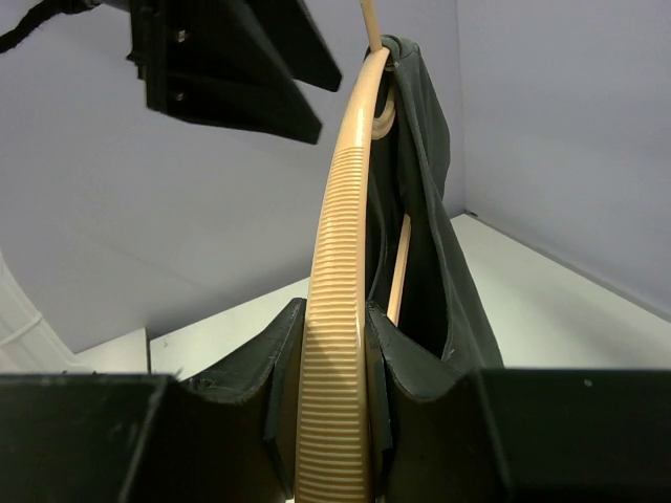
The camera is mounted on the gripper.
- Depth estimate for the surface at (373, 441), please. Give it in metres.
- 0.098 metres
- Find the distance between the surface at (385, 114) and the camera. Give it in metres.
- 0.203 metres
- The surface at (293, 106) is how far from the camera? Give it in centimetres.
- 21.2 centimetres
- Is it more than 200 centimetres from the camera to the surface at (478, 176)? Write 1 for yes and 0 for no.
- 0
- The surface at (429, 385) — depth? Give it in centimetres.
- 7.2 centimetres
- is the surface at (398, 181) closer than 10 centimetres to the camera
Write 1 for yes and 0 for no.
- 0
